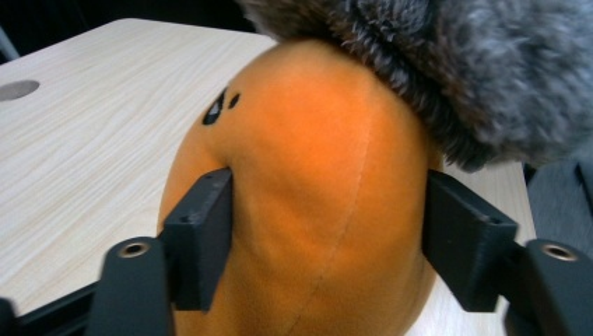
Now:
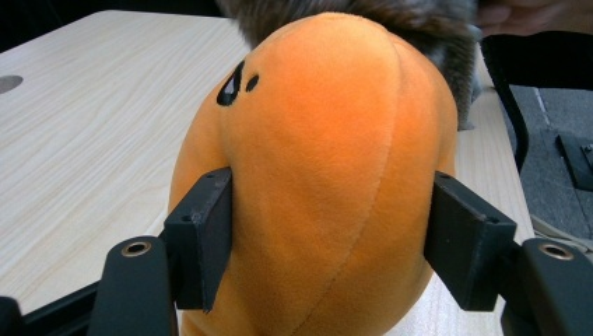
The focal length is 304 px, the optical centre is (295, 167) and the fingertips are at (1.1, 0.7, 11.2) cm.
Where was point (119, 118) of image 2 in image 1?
[128, 130]
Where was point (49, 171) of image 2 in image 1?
[53, 182]
